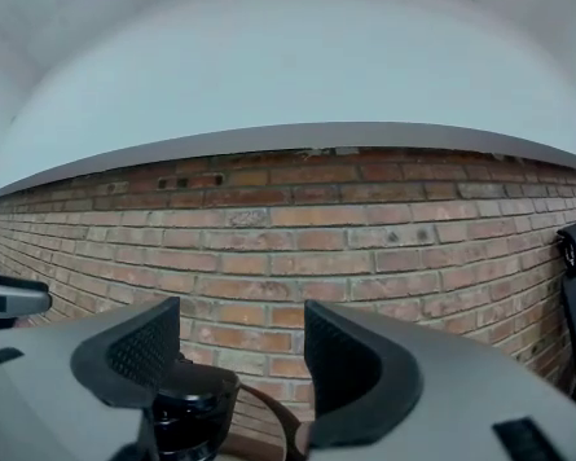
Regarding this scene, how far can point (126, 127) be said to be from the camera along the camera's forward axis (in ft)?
1.309

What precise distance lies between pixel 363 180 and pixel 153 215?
598mm

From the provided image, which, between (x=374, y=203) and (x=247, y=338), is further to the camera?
(x=374, y=203)

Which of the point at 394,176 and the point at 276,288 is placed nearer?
the point at 276,288

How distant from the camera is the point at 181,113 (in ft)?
1.311

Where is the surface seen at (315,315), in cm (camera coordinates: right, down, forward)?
(1.3, 3.7, 8.5)

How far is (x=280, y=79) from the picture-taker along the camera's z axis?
415 millimetres

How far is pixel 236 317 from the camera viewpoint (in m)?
0.422

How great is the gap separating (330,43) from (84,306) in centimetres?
115.6

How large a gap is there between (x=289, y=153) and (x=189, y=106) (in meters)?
0.301

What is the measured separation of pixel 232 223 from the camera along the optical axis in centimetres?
47.8

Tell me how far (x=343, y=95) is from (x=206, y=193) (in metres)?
0.432

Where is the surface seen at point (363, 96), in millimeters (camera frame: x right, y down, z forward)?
(189, -303, 398)

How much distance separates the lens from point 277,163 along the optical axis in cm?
51.7

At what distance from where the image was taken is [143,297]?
0.428m

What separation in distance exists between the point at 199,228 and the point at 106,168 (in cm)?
43.5

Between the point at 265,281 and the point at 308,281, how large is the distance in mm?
95

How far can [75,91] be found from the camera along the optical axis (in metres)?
0.489

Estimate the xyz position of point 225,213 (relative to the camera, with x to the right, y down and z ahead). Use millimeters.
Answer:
(-159, -44, 485)

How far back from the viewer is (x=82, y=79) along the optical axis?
0.510 m
